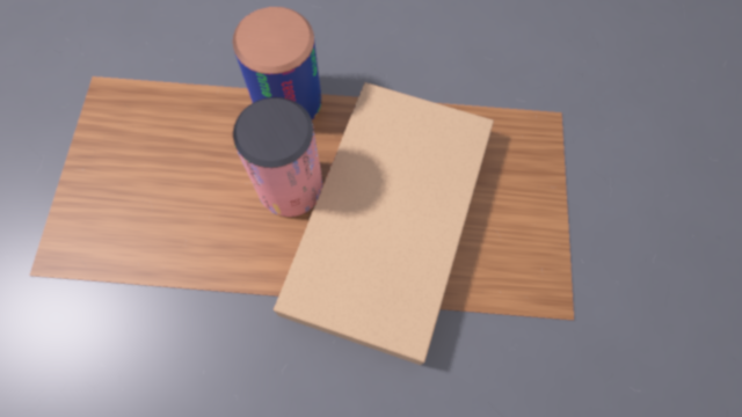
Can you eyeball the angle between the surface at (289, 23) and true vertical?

about 90°

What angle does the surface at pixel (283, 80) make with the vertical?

about 0°

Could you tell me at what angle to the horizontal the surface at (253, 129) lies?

about 0°

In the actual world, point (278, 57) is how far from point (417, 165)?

about 17 centimeters

